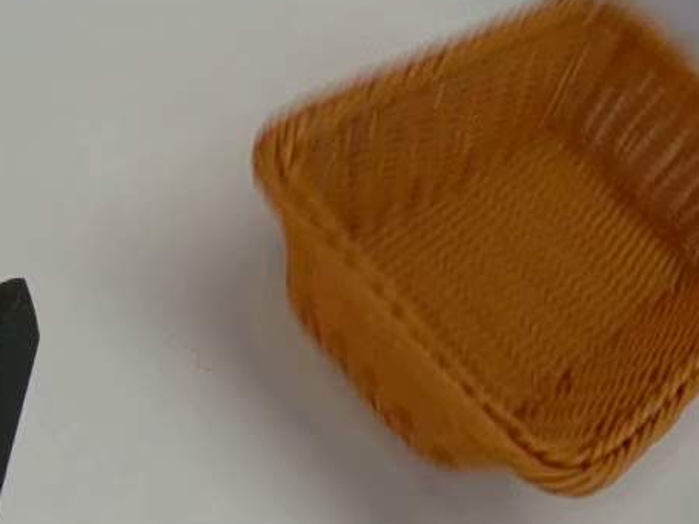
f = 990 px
Query: Depth reading at the basket located at (541, 246), in cm? Roughly is fine. Spell it out.
Result: forty-nine centimetres
Query: What's the camera's distance to pixel (692, 318), in cm? Roughly is fine. Spell it out.
Result: forty-five centimetres
Query: Tell me how far into the scene pixel (165, 100) sits, measured from the camera. (Unit: cm) Roughly is fine. Spell it out.
Result: forty-three centimetres
Query: How far into the scene is pixel (627, 143), counting from the camera, in cm? Roughly is fine. Spell it out.
Result: fifty-three centimetres
Query: Checking: how far is pixel (395, 102) from my camera right now, in cm? Roughly is fine. Spell it out.
Result: forty-one centimetres
Query: How much farther into the scene does pixel (649, 128) lie than pixel (331, 152), in cm? Roughly is fine. Spell it out.
Result: thirteen centimetres
